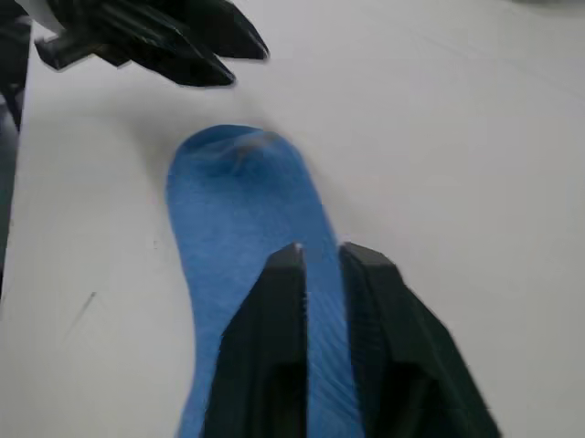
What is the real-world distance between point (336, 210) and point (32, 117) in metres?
0.279

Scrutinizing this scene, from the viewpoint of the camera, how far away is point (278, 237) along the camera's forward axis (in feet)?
0.604

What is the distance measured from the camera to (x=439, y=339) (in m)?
0.064

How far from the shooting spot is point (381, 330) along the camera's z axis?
64 millimetres

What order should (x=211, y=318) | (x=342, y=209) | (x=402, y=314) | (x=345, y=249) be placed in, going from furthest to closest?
(x=342, y=209) → (x=211, y=318) → (x=345, y=249) → (x=402, y=314)

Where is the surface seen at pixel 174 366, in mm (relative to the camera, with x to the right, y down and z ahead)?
(-51, 65, 156)

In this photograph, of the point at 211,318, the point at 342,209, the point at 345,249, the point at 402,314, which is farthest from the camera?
the point at 342,209

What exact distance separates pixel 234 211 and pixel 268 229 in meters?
0.025

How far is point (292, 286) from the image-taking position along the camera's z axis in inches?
2.86

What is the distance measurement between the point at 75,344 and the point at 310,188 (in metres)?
0.141

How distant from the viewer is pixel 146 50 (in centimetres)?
17.0

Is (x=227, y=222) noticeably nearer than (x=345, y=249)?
No

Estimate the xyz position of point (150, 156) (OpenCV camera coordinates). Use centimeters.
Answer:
(-9.9, -4.4, 25.1)

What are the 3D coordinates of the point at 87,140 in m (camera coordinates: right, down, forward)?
(-0.157, -0.060, 0.272)

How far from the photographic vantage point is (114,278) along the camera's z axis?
0.188 meters

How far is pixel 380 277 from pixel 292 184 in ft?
0.447

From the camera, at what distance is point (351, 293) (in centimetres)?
8.1

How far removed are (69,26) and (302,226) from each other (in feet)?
0.505

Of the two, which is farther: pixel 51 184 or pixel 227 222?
pixel 51 184

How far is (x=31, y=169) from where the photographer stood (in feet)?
0.841

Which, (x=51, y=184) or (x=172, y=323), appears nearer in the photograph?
(x=172, y=323)

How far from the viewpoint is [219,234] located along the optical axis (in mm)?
191

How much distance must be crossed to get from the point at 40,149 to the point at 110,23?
0.153 metres
